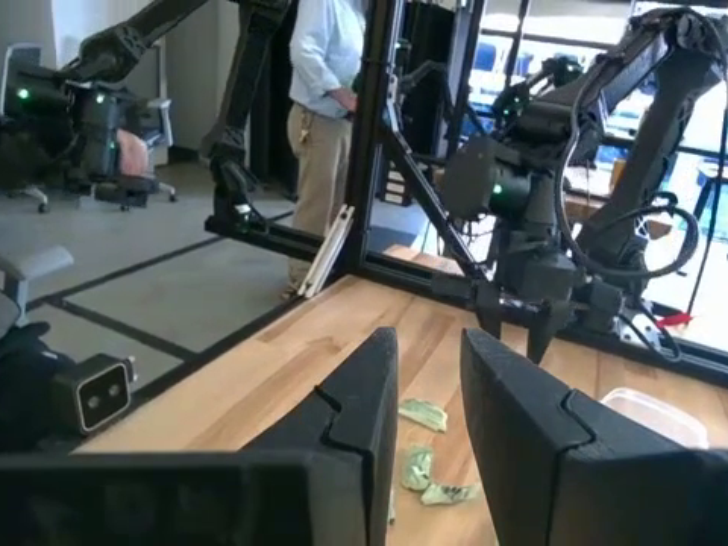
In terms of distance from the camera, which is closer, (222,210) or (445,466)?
(445,466)

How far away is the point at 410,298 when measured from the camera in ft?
2.357

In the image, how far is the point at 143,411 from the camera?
43.2 cm

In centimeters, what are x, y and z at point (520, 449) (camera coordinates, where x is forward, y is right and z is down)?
(7.3, 2.4, 2.7)

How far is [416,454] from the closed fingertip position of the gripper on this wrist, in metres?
0.340

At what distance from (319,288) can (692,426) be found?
0.463m

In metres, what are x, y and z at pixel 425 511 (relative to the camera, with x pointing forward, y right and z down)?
(0.366, 0.046, 0.178)

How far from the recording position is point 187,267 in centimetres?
287.0

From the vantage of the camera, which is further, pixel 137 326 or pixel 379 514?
pixel 137 326

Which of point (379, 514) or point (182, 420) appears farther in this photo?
point (182, 420)

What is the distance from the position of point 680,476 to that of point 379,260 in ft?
2.466

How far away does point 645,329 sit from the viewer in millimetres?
627

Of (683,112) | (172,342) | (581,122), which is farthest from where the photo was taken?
(172,342)

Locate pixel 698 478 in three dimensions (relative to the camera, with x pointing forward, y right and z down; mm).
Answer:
(38, 27, 16)

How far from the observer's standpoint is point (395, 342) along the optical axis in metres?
0.098

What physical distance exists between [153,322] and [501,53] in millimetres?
2846

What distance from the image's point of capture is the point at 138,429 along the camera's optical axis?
41.1cm

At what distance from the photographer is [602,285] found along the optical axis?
23.66 inches

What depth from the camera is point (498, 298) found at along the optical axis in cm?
48.4

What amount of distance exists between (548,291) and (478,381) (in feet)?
1.275

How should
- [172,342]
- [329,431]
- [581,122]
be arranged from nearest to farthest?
[329,431] → [581,122] → [172,342]

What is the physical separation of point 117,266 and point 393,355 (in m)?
2.997

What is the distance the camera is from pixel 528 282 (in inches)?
17.88

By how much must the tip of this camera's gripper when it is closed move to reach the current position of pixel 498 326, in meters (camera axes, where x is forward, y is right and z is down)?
(0.387, 0.120, 0.037)

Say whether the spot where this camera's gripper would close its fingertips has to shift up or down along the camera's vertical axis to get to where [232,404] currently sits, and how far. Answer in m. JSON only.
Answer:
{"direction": "down", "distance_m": 0.101}

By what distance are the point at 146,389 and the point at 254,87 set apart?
532mm

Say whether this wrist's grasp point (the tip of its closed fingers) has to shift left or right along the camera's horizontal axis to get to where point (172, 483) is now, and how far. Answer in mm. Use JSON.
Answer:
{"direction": "left", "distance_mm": 30}
